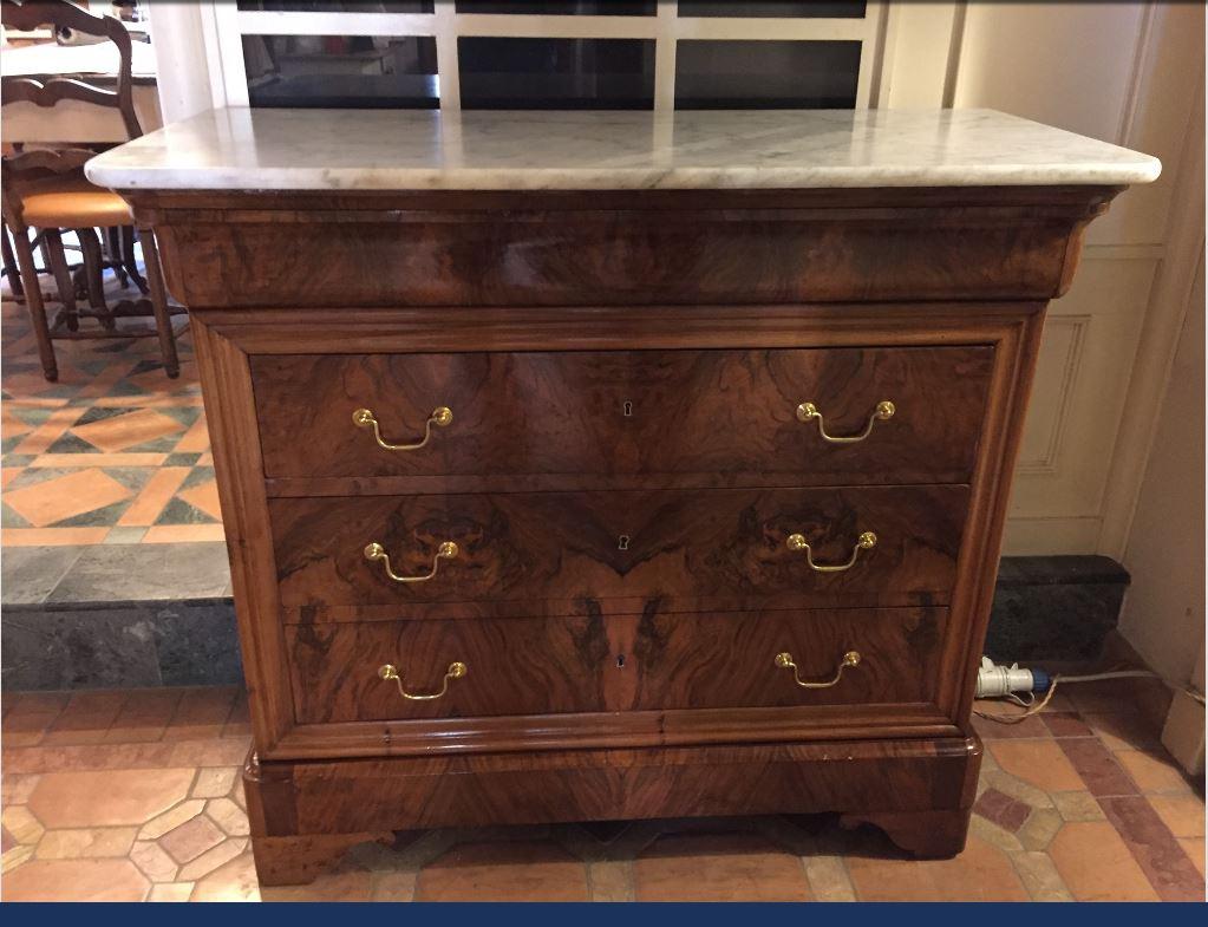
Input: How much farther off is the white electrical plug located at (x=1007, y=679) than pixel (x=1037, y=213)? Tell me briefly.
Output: Something like 2.4 feet.
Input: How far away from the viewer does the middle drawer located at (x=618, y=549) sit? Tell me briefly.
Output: Looks like 6.6 feet.
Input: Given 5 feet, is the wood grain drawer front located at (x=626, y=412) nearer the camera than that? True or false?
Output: false
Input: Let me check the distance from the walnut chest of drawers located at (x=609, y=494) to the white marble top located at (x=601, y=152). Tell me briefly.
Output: roughly 1.5 feet
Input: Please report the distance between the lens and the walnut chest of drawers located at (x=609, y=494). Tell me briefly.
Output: I'd say 6.5 feet.
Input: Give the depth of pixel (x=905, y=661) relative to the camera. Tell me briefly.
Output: It's roughly 6.9 feet from the lens.
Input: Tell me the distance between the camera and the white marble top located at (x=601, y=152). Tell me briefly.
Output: Estimated at 6.0 feet.
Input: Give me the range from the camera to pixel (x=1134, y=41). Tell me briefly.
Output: Close to 7.5 feet.
